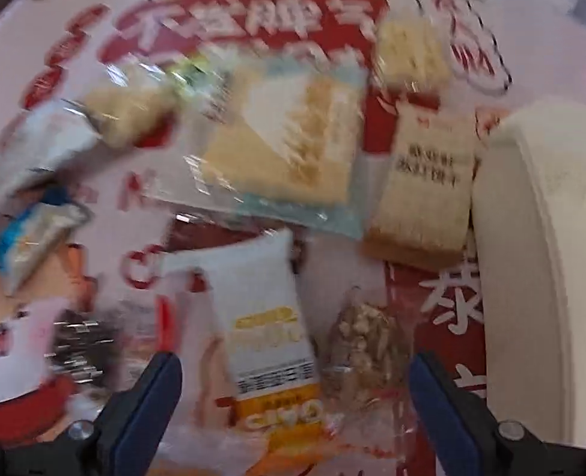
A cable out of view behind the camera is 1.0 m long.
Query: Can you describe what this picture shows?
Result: A slightly blurry close view shows several small packaged items on a red and white patterned surface, with dark gripper fingers at the bottom corners.
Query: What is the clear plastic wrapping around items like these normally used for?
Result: Protecting and packaging the contents
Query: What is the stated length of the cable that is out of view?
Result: The cable is stated to be 1.0 m long.
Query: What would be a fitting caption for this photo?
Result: Assorted small packets and wrapped items lie scattered over a red and white patterned surface.
Query: I'd like the distance from the camera to the tan pack at (x=425, y=186). Measure in millimeters. Digits only.
Result: 222
